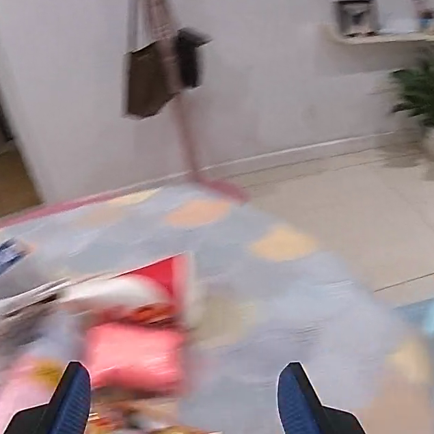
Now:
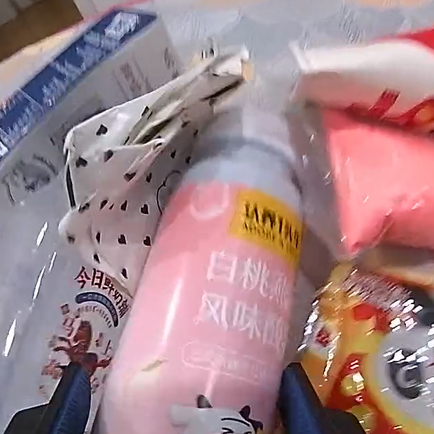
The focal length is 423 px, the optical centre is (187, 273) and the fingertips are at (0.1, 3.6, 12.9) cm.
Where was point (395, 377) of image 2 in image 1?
out of view
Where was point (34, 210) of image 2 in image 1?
out of view
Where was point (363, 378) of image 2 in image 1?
out of view
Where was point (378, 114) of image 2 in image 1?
[117, 317]
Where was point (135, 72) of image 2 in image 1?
[12, 284]
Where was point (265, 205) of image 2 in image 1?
[53, 368]
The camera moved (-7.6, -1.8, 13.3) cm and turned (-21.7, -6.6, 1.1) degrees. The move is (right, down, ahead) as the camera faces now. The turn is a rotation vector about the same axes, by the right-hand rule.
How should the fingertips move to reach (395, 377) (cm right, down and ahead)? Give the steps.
Match in image 1: out of view, so can't triangulate
Estimated depth ~ 11.0 cm
Right of the camera ~ 6.1 cm
Down from the camera ~ 3.1 cm
From the fingertips = (right, down, depth) - fingertips = (6.1, 3.1, 11.0) - (0.1, 3.6, 12.9) = (6.0, -0.5, -1.9) cm
Would the fingertips close on that exact spot? no
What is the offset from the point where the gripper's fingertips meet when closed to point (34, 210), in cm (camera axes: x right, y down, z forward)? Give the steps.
Match in image 1: out of view, so can't triangulate
Estimated depth ~ 17.2 cm
Right of the camera ~ -6.6 cm
Down from the camera ~ -2.7 cm
From the fingertips = (right, down, depth) - fingertips = (-6.6, -2.7, 17.2) - (0.1, 3.6, 12.9) = (-6.7, -6.3, 4.3) cm
Would the fingertips close on that exact spot? no
